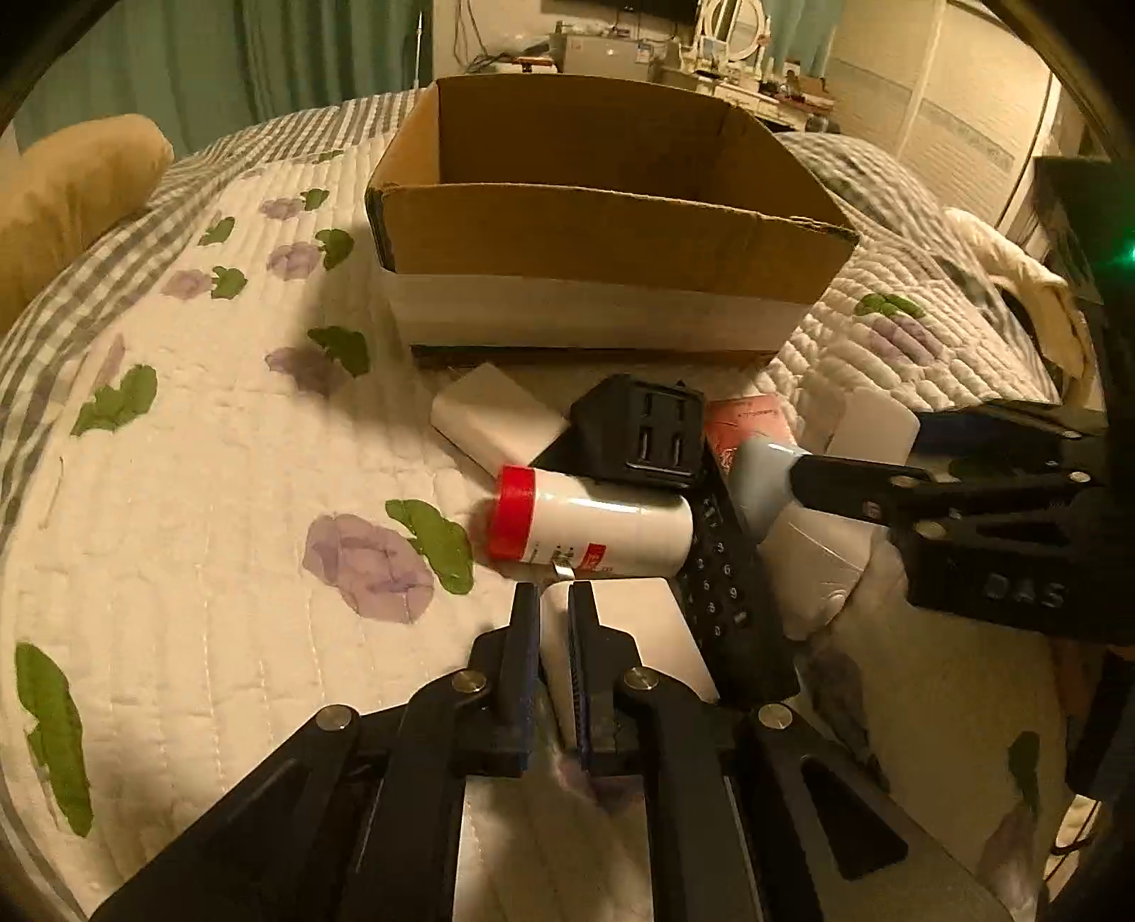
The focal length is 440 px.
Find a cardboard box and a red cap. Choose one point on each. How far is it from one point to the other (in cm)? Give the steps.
Cardboard box: pixel (538, 209), depth ~ 13.5 cm
Red cap: pixel (514, 510), depth ~ 15.1 cm
Gap in the image plane ~ 10.8 cm
Depth gap = 15.1 - 13.5 = 1.6 cm
Distance = sqrt(gap in the image plane**2 + depth gap**2) = sqrt(10.8**2 + 1.6**2) = 10.9 cm
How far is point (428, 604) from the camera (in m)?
0.129
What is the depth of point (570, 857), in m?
0.090
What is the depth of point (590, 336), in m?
0.202
